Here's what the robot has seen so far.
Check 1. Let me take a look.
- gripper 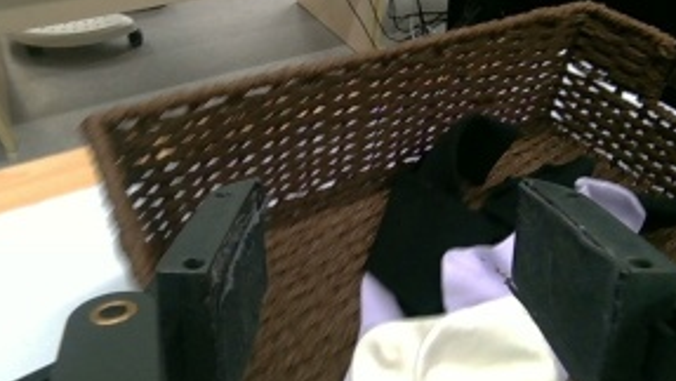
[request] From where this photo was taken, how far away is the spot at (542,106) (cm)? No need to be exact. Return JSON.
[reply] {"value_cm": 46}
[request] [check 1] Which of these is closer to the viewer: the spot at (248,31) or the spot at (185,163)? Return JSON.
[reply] {"value": "spot at (185,163)"}
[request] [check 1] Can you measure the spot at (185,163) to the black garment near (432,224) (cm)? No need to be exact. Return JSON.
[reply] {"value_cm": 16}
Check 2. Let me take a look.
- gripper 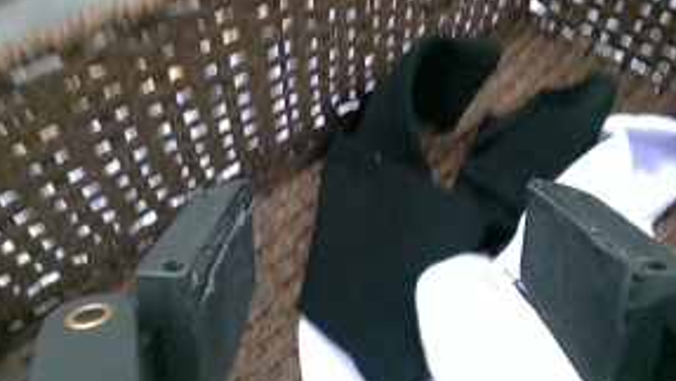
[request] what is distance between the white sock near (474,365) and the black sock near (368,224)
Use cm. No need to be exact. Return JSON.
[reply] {"value_cm": 8}
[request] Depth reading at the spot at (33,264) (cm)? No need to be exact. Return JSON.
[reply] {"value_cm": 22}
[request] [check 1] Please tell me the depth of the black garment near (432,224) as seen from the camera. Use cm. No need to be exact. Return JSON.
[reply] {"value_cm": 34}
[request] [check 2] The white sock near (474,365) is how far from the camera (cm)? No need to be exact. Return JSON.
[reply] {"value_cm": 18}
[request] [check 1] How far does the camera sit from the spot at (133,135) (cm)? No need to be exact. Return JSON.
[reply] {"value_cm": 28}
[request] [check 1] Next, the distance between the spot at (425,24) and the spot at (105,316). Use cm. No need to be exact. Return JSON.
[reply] {"value_cm": 189}
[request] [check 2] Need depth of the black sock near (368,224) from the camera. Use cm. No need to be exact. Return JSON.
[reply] {"value_cm": 23}
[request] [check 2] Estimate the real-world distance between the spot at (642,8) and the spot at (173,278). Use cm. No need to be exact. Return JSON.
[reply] {"value_cm": 31}
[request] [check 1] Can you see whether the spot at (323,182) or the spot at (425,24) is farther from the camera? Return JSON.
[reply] {"value": "spot at (425,24)"}
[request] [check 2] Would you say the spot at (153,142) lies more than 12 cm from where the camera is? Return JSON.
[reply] {"value": true}
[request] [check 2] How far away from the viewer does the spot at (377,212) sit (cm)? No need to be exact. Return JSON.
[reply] {"value_cm": 23}
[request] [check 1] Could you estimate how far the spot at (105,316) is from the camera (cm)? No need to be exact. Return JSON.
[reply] {"value_cm": 7}
